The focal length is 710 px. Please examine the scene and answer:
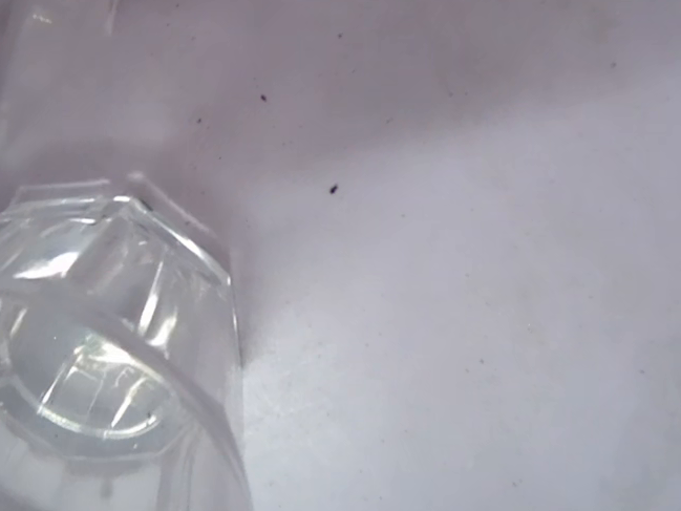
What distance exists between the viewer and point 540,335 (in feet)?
0.54

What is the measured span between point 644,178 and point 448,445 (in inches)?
2.71

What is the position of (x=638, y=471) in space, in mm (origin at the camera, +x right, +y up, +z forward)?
(65, -44, 178)

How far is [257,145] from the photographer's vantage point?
0.14 m

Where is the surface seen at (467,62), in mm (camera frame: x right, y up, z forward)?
(24, 37, 143)

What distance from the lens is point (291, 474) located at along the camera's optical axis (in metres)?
0.17

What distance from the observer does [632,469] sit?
17.7 cm

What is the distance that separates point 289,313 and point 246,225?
0.02 metres

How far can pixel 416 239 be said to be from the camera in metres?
0.15

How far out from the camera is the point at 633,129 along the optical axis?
0.15 meters

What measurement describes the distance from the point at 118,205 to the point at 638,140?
108 mm

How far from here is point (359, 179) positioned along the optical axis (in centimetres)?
14.9

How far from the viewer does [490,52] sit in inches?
5.62

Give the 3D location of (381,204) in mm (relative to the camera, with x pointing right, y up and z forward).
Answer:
(7, 11, 151)

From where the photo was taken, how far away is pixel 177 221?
0.15 m

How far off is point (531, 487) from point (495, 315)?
1.63 inches

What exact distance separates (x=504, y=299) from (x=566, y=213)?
0.02 m
